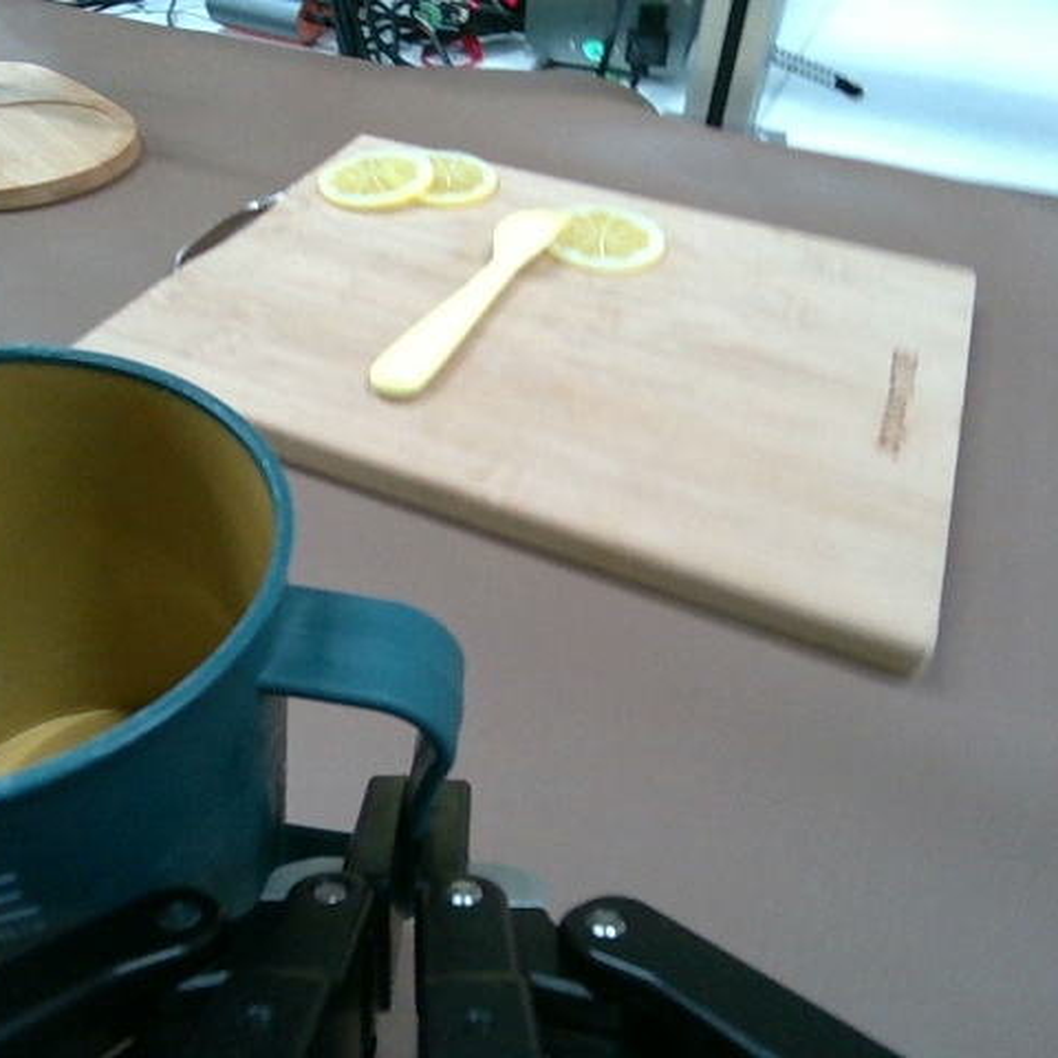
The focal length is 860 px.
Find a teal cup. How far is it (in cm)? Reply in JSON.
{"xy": [20, 541], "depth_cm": 14.4}
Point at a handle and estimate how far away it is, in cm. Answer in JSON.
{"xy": [417, 353], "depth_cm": 33.1}
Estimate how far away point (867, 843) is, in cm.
22.3
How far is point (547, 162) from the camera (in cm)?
48.5
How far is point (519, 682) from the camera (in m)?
0.256
